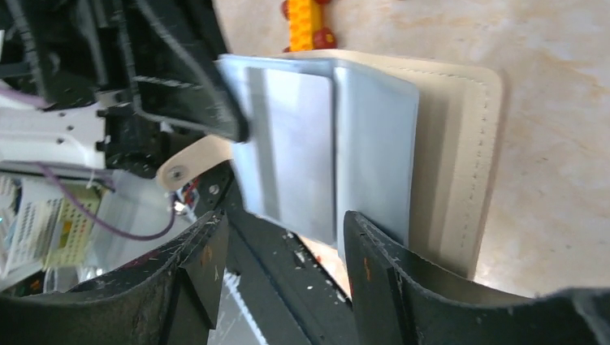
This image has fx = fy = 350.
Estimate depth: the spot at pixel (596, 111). 23.4 cm.
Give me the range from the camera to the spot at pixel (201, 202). 53.2 cm.
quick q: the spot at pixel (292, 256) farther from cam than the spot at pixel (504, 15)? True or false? True.
